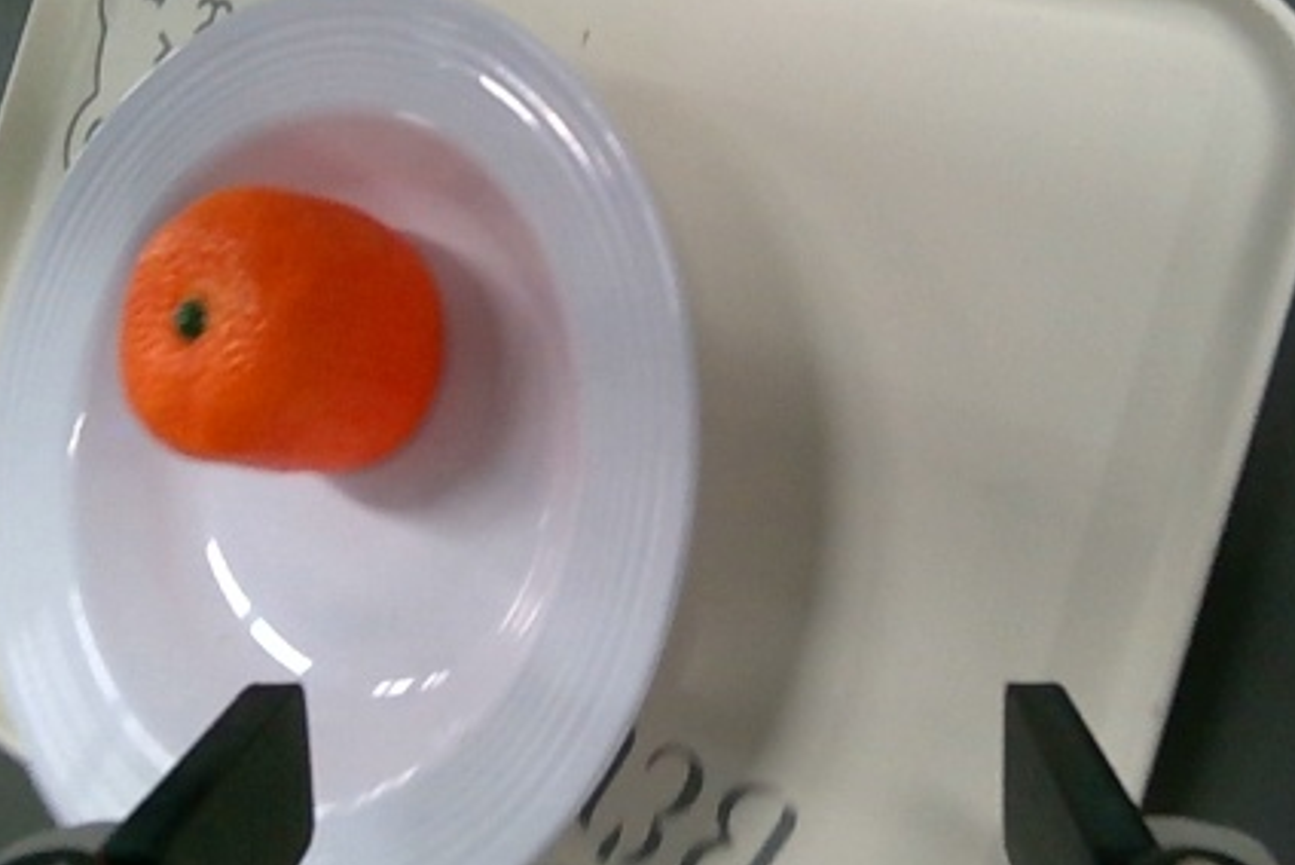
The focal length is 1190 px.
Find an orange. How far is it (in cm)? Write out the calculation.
Pixel: (282, 331)
Endpoints: (120, 307), (444, 351)
Span in pixels = √((444 − 120)² + (351 − 307)²) = 327 px
Actual span ≈ 7.4 cm
Distance from the camera = focal length × actual span ÷ span in pixels = 1190 × 7.4 ÷ 327 = 26.9 cm
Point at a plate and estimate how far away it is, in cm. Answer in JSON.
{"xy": [337, 609], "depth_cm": 30.4}
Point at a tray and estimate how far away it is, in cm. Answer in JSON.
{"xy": [1009, 334], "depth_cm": 23.6}
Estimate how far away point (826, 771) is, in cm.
23.9
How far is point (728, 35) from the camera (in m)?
0.274
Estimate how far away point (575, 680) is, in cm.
25.3
